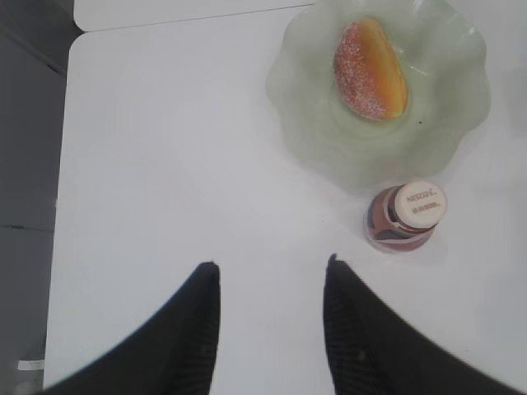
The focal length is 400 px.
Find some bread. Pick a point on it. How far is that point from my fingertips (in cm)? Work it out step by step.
Where the fingertips would meet: at (271, 290), depth ≈ 12.0 cm
Bread: at (368, 73), depth ≈ 40.3 cm
Ahead = object depth − fingertip depth = 40.3 − 12.0 = 28.3 cm
Right of the fingertips ≈ 10.1 cm
Down from the fingertips ≈ -14.1 cm
Straight-line distance = √(ahead² + right² + down²) = √(28.3² + 10.1² + (-14.1)²) = 33.2 cm
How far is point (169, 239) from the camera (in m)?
0.47
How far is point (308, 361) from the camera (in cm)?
41.8
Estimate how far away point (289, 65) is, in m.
0.44
